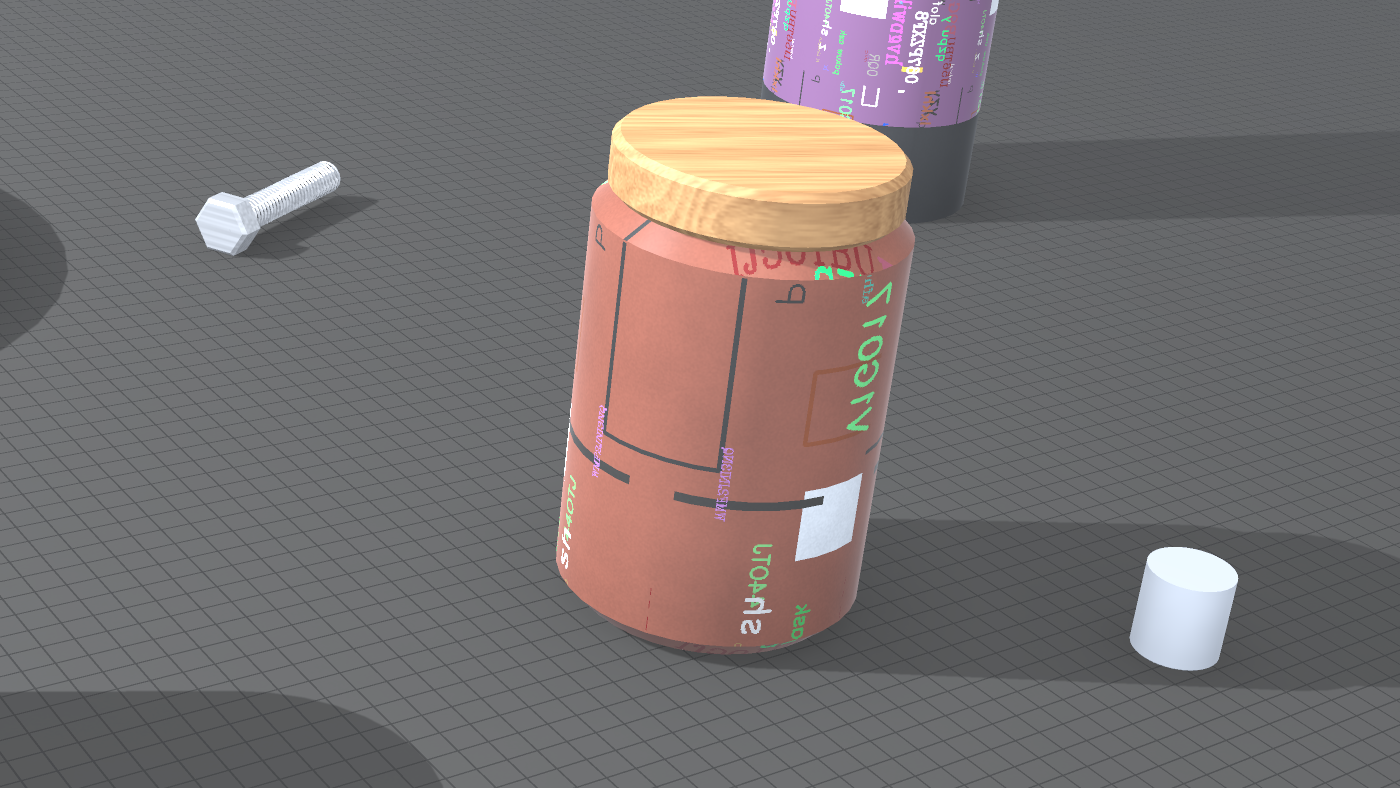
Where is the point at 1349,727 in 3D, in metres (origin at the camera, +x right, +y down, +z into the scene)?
(0.168, 0.086, 0.591)

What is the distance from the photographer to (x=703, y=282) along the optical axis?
0.540 meters

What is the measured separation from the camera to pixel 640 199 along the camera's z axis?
54.7 centimetres

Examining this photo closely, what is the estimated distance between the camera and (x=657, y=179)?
541mm

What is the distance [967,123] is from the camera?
90.1 centimetres

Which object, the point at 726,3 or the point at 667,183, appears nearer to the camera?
the point at 667,183

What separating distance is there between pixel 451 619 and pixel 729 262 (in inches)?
4.88

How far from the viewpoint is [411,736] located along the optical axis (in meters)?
0.538

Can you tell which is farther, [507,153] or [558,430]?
[507,153]

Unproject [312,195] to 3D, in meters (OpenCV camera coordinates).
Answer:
(-0.141, -0.072, 0.831)

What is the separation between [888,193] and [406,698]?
16.8cm

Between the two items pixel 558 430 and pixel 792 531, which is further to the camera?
pixel 558 430

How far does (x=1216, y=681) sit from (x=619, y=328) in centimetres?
18.7

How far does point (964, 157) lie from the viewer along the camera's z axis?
910mm

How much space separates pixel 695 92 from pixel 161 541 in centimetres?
47.7

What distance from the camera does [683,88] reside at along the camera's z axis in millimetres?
1031

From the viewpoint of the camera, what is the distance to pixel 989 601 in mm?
630

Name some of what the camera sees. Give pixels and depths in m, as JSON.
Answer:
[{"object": "bolt", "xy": [246, 216], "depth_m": 0.788}, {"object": "cap", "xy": [1183, 608], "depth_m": 0.600}]
